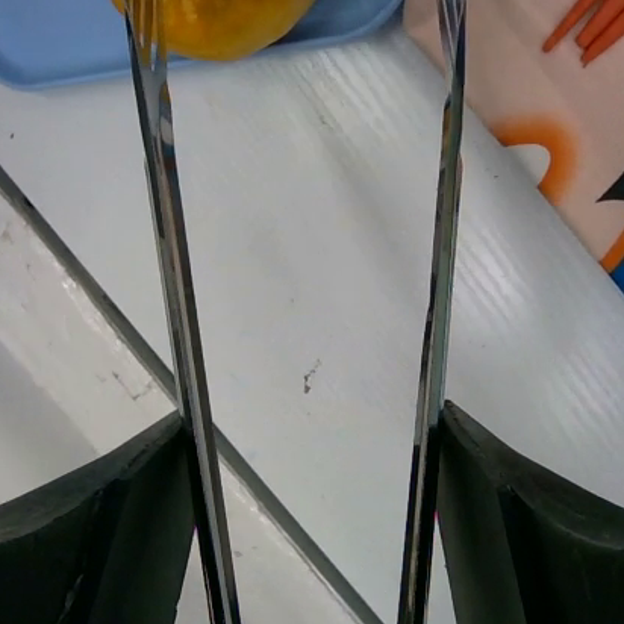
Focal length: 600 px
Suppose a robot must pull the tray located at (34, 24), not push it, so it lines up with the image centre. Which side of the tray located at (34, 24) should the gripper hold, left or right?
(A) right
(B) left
(A)
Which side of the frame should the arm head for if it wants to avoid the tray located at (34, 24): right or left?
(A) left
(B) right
(B)
